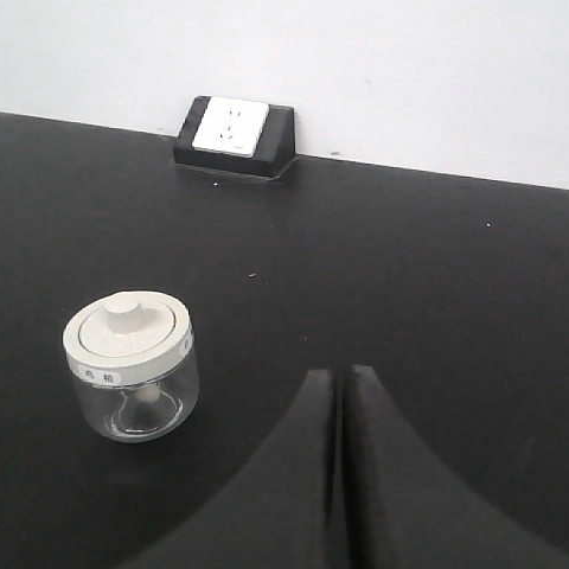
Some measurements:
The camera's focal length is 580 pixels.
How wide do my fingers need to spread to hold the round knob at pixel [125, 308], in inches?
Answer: 0.8in
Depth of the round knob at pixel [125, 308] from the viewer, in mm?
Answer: 368mm
